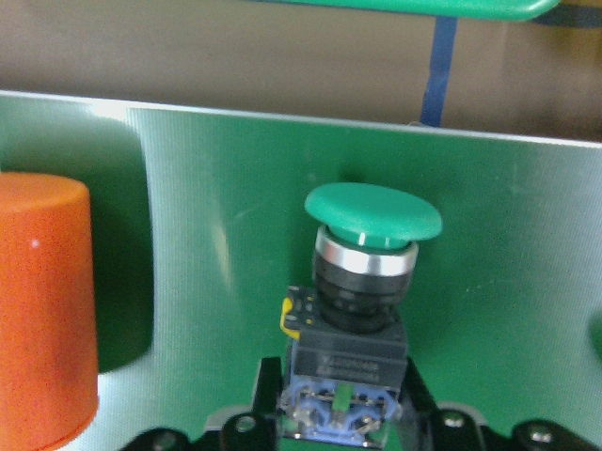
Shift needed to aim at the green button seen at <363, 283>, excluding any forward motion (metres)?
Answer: Move 0.006 m right and 0.045 m up.
